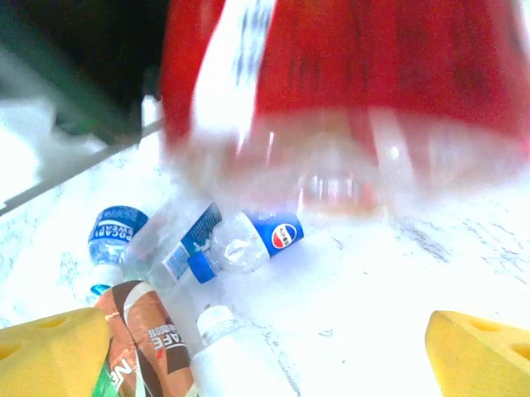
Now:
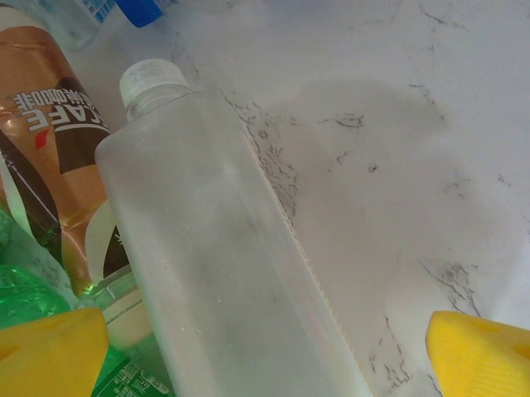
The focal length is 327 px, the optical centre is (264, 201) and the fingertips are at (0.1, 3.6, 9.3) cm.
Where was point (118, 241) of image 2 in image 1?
out of view
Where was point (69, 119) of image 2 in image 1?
[172, 341]
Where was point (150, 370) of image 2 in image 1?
out of view
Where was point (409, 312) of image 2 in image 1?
out of view
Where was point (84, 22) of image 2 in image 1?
[169, 281]
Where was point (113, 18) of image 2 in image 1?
[184, 276]
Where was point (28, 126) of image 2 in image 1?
[154, 347]
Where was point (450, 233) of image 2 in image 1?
out of view
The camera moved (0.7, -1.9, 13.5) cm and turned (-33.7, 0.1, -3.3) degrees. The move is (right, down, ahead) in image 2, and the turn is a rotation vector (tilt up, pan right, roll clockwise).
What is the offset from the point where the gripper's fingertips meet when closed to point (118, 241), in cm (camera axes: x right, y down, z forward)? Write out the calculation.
Same point in image 1: out of view, so can't triangulate
Estimated depth ≈ 13.4 cm
Right of the camera = (x − centre x) × depth ÷ focal length = (118 − 264) × 13.4 ÷ 327 = -6.0 cm
Down from the camera = (y − centre y) × depth ÷ focal length = (241 − 201) × 13.4 ÷ 327 = 1.6 cm
From the fingertips = (right, down, depth) − fingertips = (-6.0, 1.6, 13.4) − (0.1, 3.6, 9.3) = (-6.1, -2.0, 4.1) cm
Between the fingers? no
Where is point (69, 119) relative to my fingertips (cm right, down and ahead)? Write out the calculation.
Same point in image 1: (172, 341)
Lens distortion: small
Corrected for the turn = (172, 341) rotated by (33.7, -0.1, 3.3) degrees = (175, 135)
Shift in x = 175 − 69 = 106 px
Pixels from centre = 175 − 264 = -89 px
Depth = (focal length × move right − pixels from centre × move ahead) ÷ shift = (327 × 0.7 − (-89) × 13.5) ÷ 106 = (228.9 − (-1201.5)) ÷ 106 = 1430.4 ÷ 106 = 13.5 cm
Right of the camera = (x − centre x) × depth ÷ focal length = (69 − 264) × 13.5 ÷ 327 = -8.1 cm
Down from the camera = (y − centre y) × depth ÷ focal length = (119 − 201) × 13.5 ÷ 327 = -3.4 cm
From the fingertips = (right, down, depth) − fingertips = (-8.1, -3.4, 13.5) − (0.1, 3.6, 9.3) = (-8.2, -7.0, 4.2) cm
Between the fingers? no
